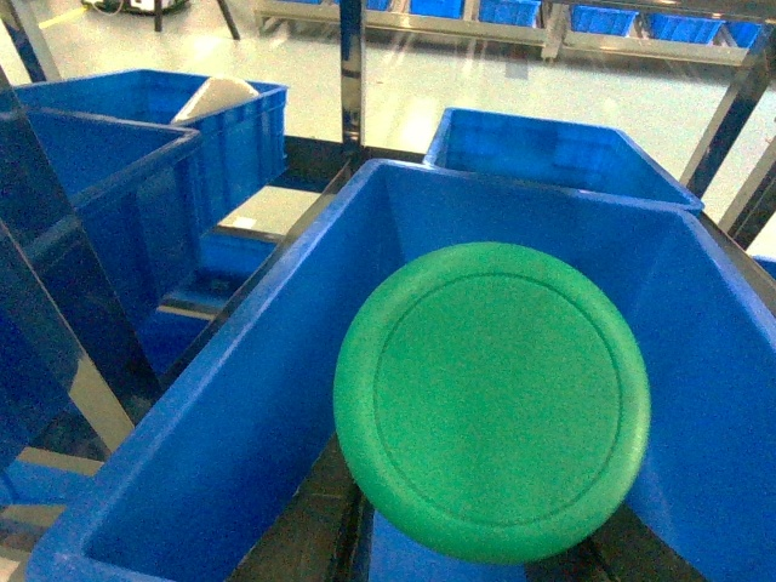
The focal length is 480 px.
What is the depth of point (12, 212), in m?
0.228
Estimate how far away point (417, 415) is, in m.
0.064
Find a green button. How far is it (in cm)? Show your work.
Position in the image: (491, 401)
Endpoints: (334, 403), (650, 403)
Span in the image = 650 − 334 = 316 px
True span ≈ 4.2 cm
Distance = focal length × true span / span in the image = 480 × 4.2 / 316 = 6.4 cm
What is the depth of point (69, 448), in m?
0.401
